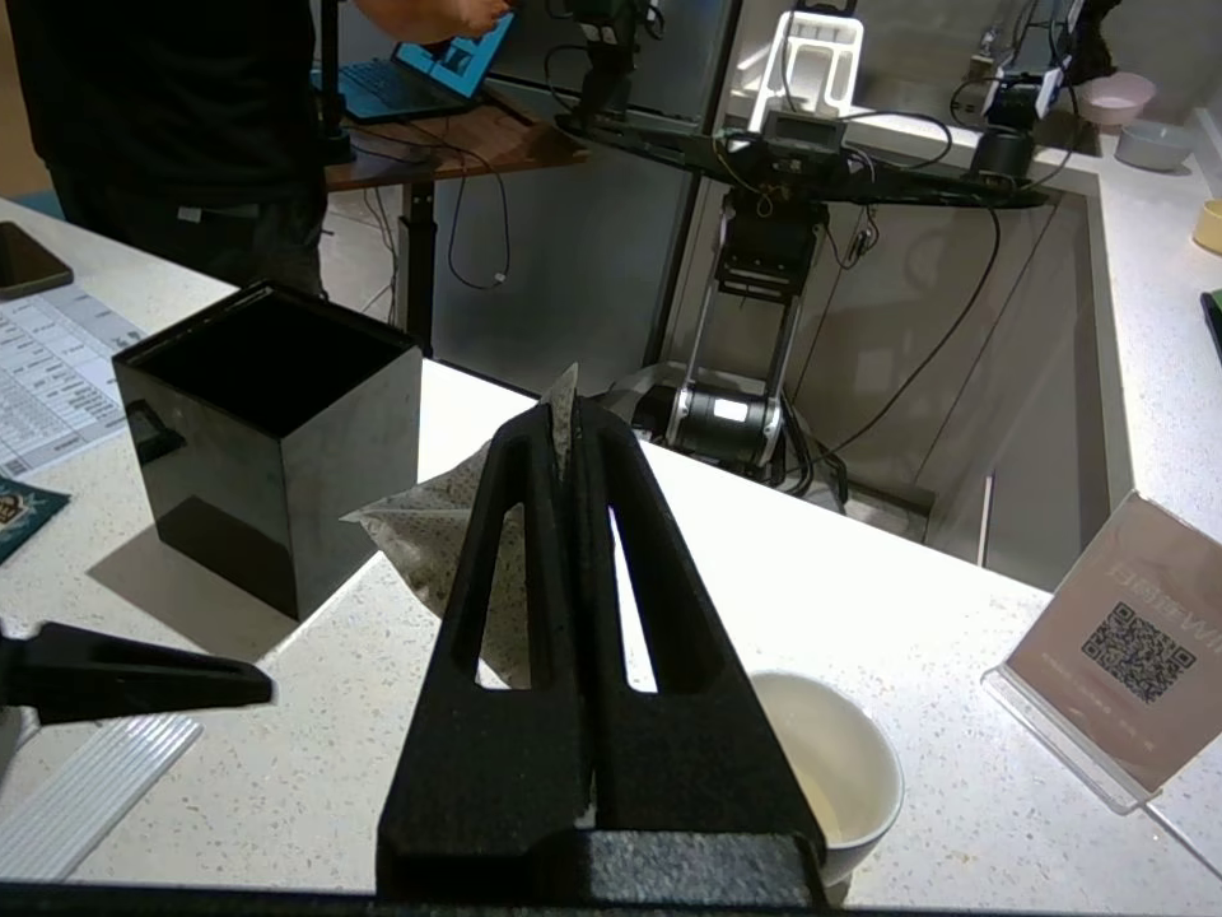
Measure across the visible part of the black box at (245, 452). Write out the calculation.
Real size: about 20.1 cm
Opposite edges: (185, 555), (334, 303)
Size in pixels = sqrt((334 - 185)^2 + (555 - 303)^2) = 293 px
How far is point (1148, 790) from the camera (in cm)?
45.8
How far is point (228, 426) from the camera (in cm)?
44.8
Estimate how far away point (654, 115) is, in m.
1.350
